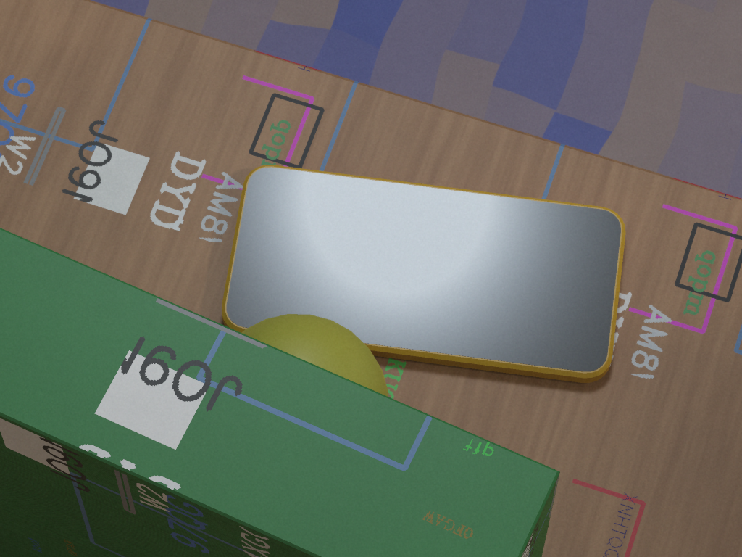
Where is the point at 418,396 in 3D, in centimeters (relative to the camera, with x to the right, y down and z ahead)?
(1.8, 4.5, 98.3)

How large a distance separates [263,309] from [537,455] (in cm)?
12.0

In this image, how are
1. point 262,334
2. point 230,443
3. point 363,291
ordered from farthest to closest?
point 363,291 → point 262,334 → point 230,443

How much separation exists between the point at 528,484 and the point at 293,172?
0.267m

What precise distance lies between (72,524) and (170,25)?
0.264 metres

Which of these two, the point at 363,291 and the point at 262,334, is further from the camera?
the point at 363,291

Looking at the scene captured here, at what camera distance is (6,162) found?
1024 mm

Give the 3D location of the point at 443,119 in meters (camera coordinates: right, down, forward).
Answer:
(0.029, -0.064, 1.033)

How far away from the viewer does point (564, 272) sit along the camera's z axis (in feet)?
3.268

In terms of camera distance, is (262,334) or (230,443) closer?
(230,443)

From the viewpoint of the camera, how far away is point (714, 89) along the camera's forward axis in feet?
6.708

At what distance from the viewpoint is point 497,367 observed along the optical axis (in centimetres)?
98.2

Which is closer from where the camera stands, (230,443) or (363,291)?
(230,443)

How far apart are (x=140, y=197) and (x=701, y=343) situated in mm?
230

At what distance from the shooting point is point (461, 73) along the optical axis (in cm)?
204.9

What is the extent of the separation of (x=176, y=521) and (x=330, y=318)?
198 millimetres

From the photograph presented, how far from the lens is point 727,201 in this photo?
40.09 inches

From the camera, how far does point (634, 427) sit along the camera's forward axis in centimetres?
97.9

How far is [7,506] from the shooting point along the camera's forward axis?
88.4 cm

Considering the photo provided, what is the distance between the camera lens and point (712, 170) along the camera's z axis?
2015 millimetres

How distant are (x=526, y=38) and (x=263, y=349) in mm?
1292

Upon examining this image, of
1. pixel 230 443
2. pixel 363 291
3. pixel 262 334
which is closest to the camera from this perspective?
pixel 230 443

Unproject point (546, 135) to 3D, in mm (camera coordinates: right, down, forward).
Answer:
(140, -114, 2027)
